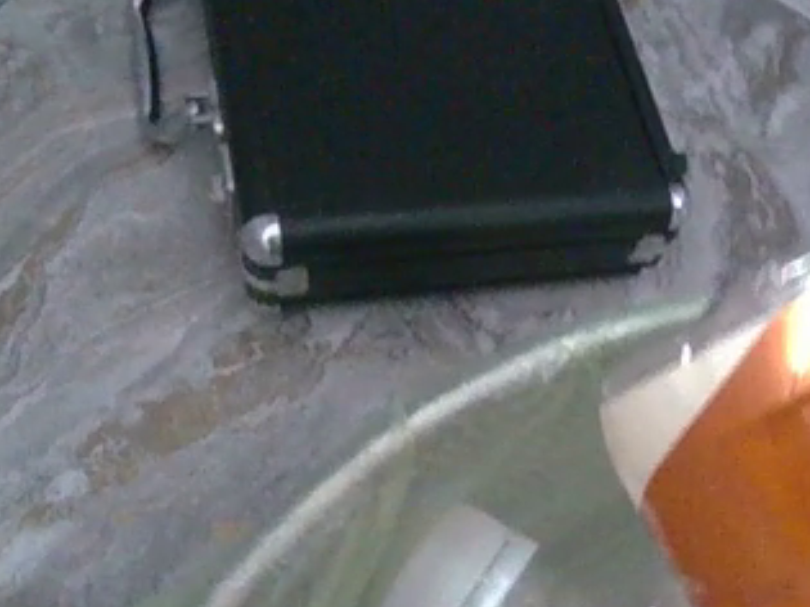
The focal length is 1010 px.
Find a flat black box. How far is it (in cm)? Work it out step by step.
Position in the image: (405, 24)
Edge pixels: (134, 53), (617, 5)
Size in the image = √((617 - 134)² + (53 - 5)²) = 485 px
Real size ≈ 24.7 cm
Distance = focal length · real size / size in the image = 1010 · 24.7 / 485 = 51.4 cm
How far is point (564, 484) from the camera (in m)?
0.184
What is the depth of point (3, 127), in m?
0.480
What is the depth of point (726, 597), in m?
0.106
